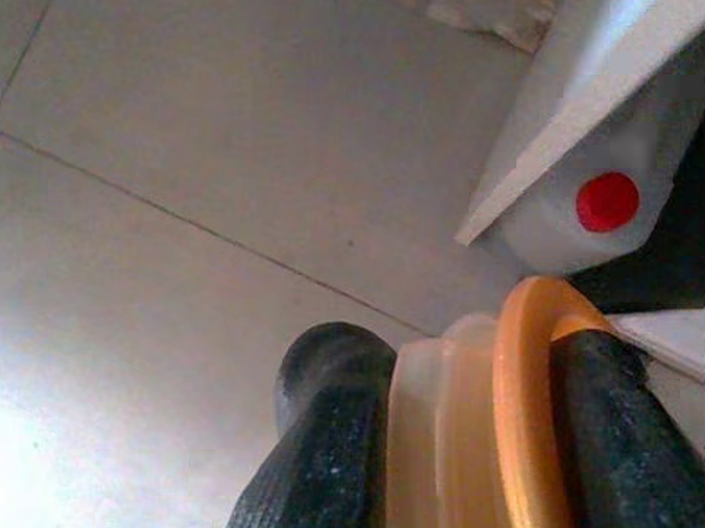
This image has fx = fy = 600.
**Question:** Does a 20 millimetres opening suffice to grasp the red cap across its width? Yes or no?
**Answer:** No

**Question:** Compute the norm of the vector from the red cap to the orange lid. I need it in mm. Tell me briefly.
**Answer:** Around 409 millimetres, point to point.

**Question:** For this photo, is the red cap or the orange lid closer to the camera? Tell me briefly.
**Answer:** Should be the orange lid.

